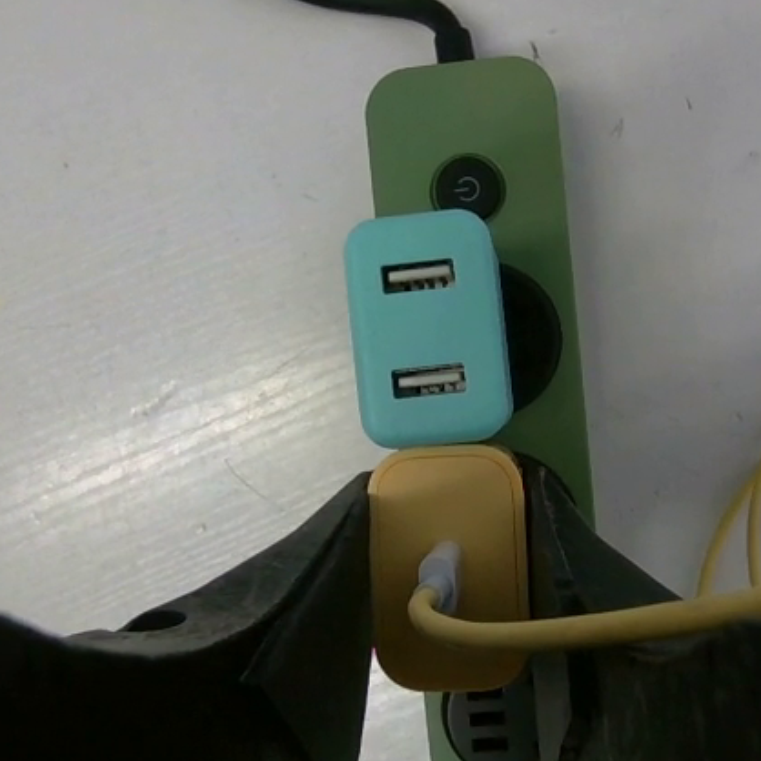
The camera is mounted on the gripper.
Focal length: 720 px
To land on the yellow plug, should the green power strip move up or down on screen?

down

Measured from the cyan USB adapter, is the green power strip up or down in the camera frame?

up

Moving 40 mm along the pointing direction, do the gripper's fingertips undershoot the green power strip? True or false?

true

